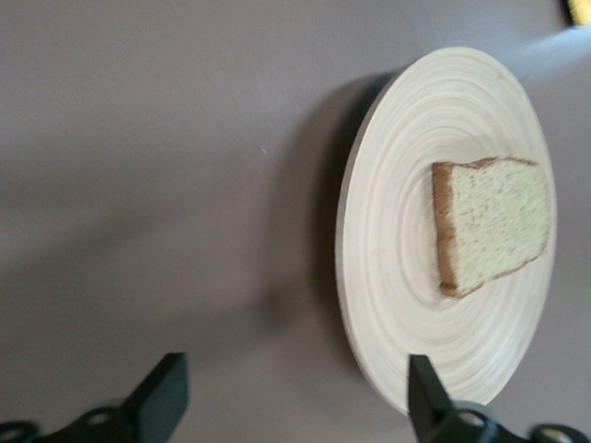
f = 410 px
jaws-to-plate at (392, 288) translation: 63 millimeters right, then 4 millimeters up, then 145 millimeters forward
pre-approach end effector alignment for the toast: 167 millimeters right, then 48 millimeters up
end effector to the toast axial: 210 millimeters
